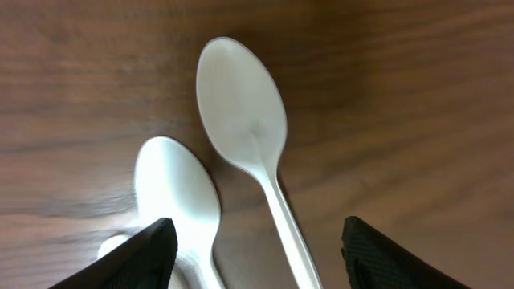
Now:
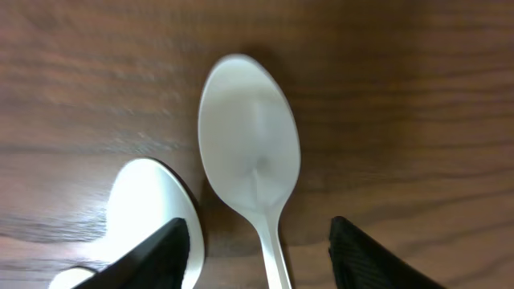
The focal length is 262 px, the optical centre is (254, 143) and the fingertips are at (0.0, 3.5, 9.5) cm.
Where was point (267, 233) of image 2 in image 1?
[268, 182]
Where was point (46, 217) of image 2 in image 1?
[86, 196]
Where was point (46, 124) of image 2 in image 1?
[73, 120]
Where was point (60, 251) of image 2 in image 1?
[102, 223]
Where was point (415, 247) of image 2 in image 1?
[397, 181]
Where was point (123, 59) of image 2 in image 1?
[126, 56]
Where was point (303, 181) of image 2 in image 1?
[292, 136]
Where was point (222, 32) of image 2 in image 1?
[204, 21]
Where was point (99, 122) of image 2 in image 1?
[116, 112]
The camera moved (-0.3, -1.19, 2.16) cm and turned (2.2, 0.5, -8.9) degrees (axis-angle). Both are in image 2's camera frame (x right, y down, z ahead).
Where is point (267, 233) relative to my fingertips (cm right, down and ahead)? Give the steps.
Match in image 1: (268, 182)
Lens distortion: small
With the camera's turn undone = (268, 182) rotated by (-2.2, -0.5, 8.9) degrees = (259, 194)
Shift in y = 194 - 233 = -39 px
Pixels from centre = 194 - 143 = 51 px
Depth = (focal length × move down - pixels from centre × move ahead) / shift = (262 × (-1.19) - 51 × 2.16) / (-39) = (-311.78 - 110.16) / (-39) = -421.94 / (-39) = 10.8 cm
Right of the camera = (x - centre x) × depth / focal length = (267 - 254) × 10.8 / 262 = 0.5 cm
Down from the camera = (y - centre y) × depth / focal length = (233 - 143) × 10.8 / 262 = 3.7 cm
From the fingertips = (right, down, depth) - fingertips = (0.5, 3.7, 10.8) - (0.0, 3.5, 9.5) = (0.5, 0.2, 1.3) cm
Between the fingers? maybe
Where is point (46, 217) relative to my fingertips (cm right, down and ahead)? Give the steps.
Match in image 1: (86, 196)
Lens distortion: small
With the camera's turn undone = (86, 196) rotated by (-2.2, -0.5, 8.9) degrees = (75, 180)
Shift in y = 180 - 217 = -37 px
Pixels from centre = 180 - 143 = 37 px
Depth = (focal length × move down - pixels from centre × move ahead) / shift = (262 × (-1.19) - 37 × 2.16) / (-37) = (-311.78 - 79.92) / (-37) = -391.7 / (-37) = 10.6 cm
Right of the camera ≈ -8.6 cm
Down from the camera ≈ 3.0 cm
From the fingertips = (right, down, depth) - fingertips = (-8.6, 3.0, 10.6) - (0.0, 3.5, 9.5) = (-8.6, -0.5, 1.1) cm
Between the fingers? no
